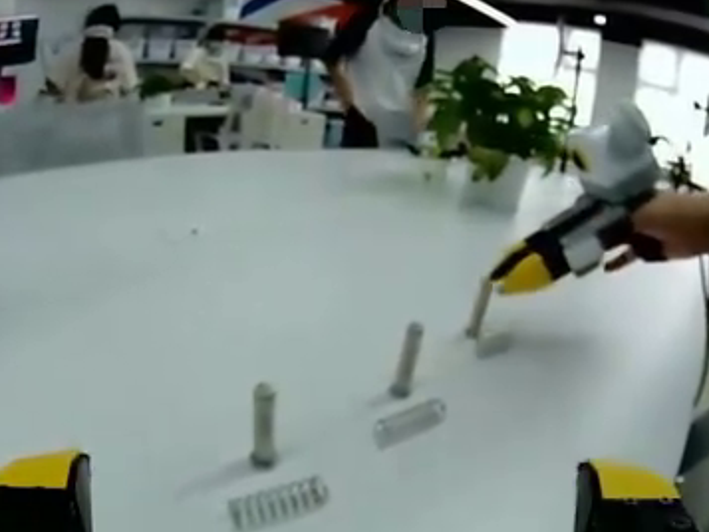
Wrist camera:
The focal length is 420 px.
What is the depth value of the point at <654, 243> in meters? Answer in a sentence.

In camera coordinates, the point at <654, 243> has a depth of 0.308 metres.

What distance is the point at <70, 12> from the camera at in meters? Answer in a sentence.

The point at <70, 12> has a depth from the camera of 3.565 metres.

distance camera the point at <233, 274>
Use meters. Answer in a sentence.

Seen from the camera, the point at <233, 274> lies at a depth of 0.448 metres.

